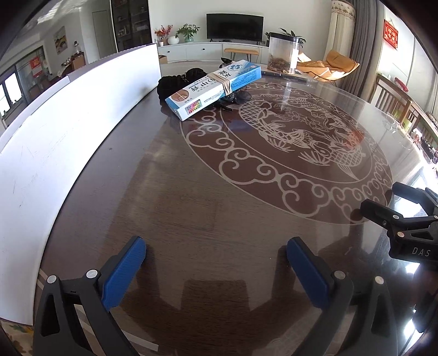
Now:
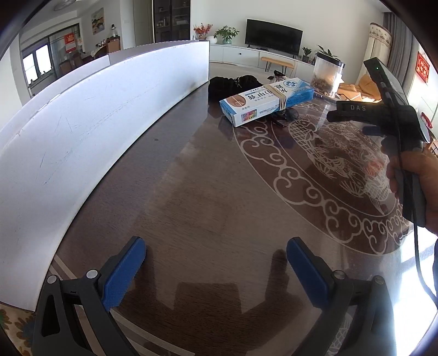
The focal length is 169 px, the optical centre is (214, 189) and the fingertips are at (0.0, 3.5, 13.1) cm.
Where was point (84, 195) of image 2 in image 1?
[55, 211]
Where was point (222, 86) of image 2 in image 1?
[169, 84]
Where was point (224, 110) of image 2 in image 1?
[170, 107]
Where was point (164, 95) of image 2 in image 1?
[116, 105]
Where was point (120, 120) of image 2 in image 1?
[76, 138]
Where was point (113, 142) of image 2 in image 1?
[72, 159]
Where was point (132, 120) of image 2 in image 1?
[87, 135]
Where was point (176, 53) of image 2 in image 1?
[121, 63]
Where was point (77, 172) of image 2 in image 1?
[45, 192]
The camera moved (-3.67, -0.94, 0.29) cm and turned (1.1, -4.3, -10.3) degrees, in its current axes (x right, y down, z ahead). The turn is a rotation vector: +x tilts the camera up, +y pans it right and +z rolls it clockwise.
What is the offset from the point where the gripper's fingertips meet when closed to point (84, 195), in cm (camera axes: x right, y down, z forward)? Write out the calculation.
In image 1: (55, 211)
Lens distortion: too large to triangulate
Depth ≈ 12.9 cm
Right of the camera ≈ -12.7 cm
Down from the camera ≈ 0.5 cm
From the fingertips = (right, down, depth) − fingertips = (-12.7, 0.5, 12.9) − (0.0, 3.5, 13.1) = (-12.7, -3.0, -0.2) cm
If I closed now, would that point be between the fingertips? no
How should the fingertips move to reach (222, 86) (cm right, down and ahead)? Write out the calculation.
In image 1: (169, 84)
Lens distortion: too large to triangulate
Depth ≈ 23.1 cm
Right of the camera ≈ 1.2 cm
Down from the camera ≈ -16.4 cm
From the fingertips = (right, down, depth) − fingertips = (1.2, -16.4, 23.1) − (0.0, 3.5, 13.1) = (1.2, -19.9, 10.0) cm
If I closed now, would that point be between the fingertips? no
